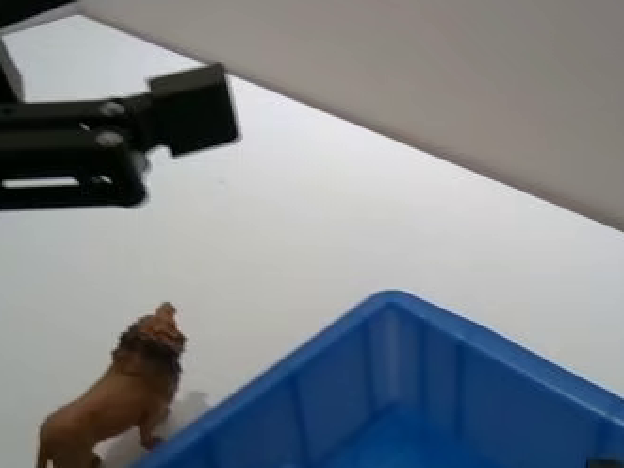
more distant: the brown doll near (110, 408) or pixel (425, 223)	Pixel (425, 223).
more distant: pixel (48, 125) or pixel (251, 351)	Pixel (251, 351).
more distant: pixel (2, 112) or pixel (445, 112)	Pixel (445, 112).
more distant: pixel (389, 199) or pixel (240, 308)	Pixel (389, 199).
